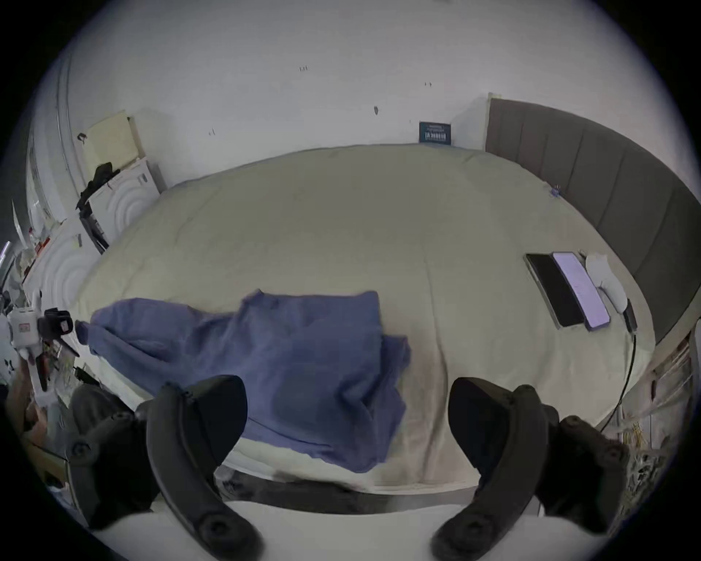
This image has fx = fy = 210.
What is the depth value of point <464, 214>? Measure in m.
Approx. 0.357 m.
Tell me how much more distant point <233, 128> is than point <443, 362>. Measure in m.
Approx. 0.672 m.
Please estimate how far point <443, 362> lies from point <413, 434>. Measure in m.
Approx. 0.078 m.
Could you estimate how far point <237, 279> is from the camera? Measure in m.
Approx. 0.295 m.
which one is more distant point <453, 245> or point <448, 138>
Point <448, 138>.
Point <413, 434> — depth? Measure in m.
Approx. 0.149 m.
